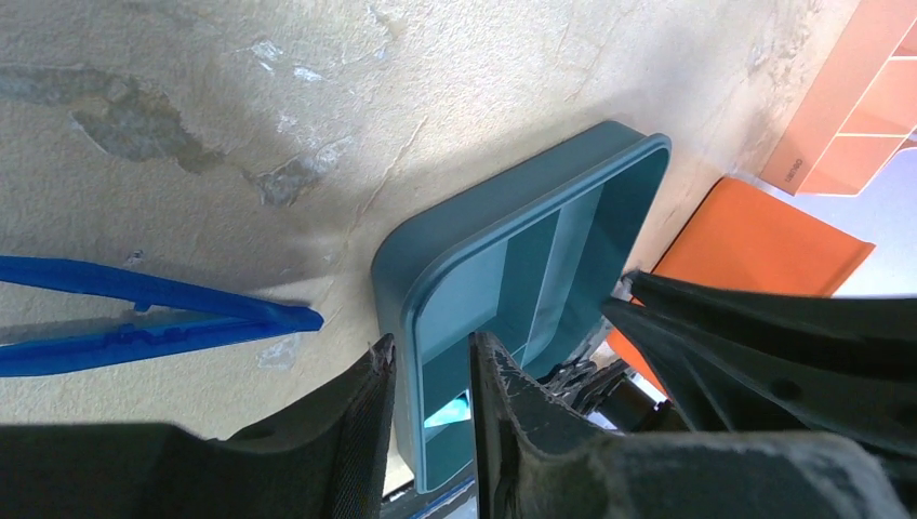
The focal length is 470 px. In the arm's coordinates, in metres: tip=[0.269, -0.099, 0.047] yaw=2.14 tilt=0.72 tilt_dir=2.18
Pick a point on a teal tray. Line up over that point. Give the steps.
Teal tray: pixel (501, 264)
Where the gripper would land: (400, 301)
Offset right in the image: about 0.068 m
Offset up in the image: about -0.041 m, ignoring height (the point only appears above the landing spot because of the viewpoint)
Image right, in the arm's axes = (cos(yaw), sin(yaw)) = (cos(2.14), sin(2.14)) = (-0.539, 0.842)
Image up, in the arm's axes = (-sin(yaw), cos(yaw)) = (-0.842, -0.539)
Move = offset right * image right + offset up * image up = 0.068 * (-0.539, 0.842) + (-0.041) * (-0.842, -0.539) = (-0.002, 0.079) m
Target = tip + move = (0.269, -0.099) + (-0.002, 0.079) = (0.267, -0.020) m
Length of the move = sqrt((-0.002)^2 + 0.079^2) = 0.079 m
Lined up before moving (within 0.02 m)? 0.079 >= 0.02, so no
